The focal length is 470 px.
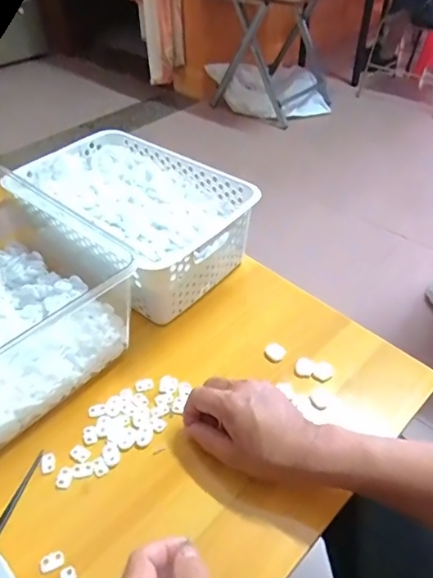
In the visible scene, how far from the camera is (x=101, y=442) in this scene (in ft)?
1.561

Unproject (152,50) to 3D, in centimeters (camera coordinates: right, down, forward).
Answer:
(-29.7, -110.6, 216.5)

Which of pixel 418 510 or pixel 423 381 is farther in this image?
pixel 423 381

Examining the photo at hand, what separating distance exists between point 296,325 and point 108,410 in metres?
0.265

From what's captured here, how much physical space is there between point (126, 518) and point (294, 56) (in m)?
2.422

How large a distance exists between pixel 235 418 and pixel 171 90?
217.6cm

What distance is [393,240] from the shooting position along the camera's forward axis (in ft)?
5.043

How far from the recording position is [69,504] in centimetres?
43.5

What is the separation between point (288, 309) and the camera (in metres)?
0.631

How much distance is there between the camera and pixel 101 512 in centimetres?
43.2

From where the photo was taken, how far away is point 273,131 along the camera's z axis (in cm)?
208.5

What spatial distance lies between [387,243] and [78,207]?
3.969 ft

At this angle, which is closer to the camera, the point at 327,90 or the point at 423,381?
the point at 423,381

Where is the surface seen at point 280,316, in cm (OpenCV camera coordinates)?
(8.6, 3.6, 63.5)

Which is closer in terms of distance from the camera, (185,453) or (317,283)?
(185,453)

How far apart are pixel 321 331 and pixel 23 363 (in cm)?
35.5

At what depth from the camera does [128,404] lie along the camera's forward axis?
50.7 cm

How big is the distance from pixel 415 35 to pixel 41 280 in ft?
7.608

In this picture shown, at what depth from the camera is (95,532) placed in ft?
1.379

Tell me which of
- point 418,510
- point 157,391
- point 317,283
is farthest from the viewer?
point 317,283

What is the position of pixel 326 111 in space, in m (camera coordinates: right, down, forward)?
(0.507, -0.818, 2.158)

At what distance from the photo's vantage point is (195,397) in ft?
1.491

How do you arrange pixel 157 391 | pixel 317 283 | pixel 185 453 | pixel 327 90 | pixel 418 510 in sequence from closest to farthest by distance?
pixel 418 510 → pixel 185 453 → pixel 157 391 → pixel 317 283 → pixel 327 90
